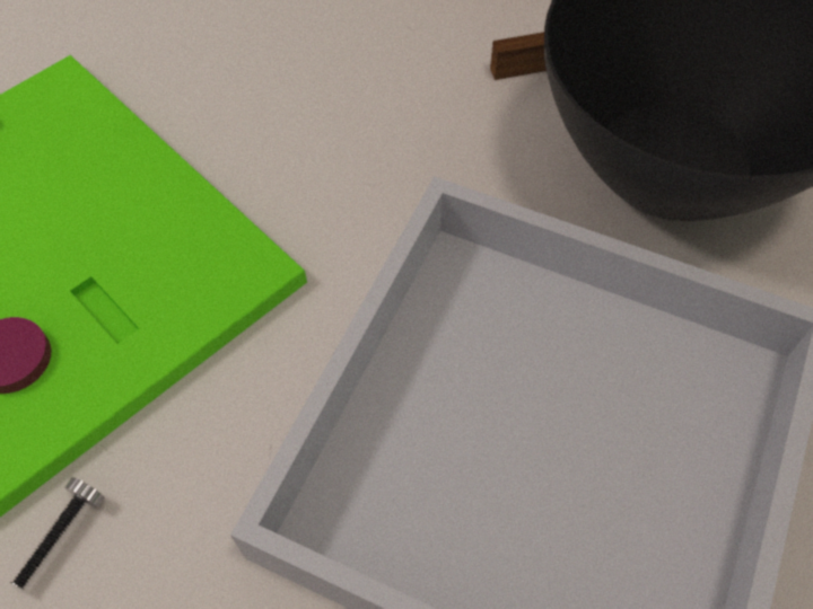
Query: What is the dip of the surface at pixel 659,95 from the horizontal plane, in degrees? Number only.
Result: 54
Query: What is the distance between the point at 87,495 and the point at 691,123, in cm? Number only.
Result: 31.9
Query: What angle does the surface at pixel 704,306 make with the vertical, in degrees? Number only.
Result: 0
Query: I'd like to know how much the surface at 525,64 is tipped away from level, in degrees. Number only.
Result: 90
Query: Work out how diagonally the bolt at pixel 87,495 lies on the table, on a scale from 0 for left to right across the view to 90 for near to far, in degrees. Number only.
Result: 63
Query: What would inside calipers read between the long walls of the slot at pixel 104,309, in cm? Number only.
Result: 1.1
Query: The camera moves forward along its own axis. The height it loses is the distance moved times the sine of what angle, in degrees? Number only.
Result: 58
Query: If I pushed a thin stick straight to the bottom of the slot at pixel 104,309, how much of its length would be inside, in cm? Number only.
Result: 0.5
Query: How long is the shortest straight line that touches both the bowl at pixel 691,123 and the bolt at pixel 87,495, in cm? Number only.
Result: 22.9
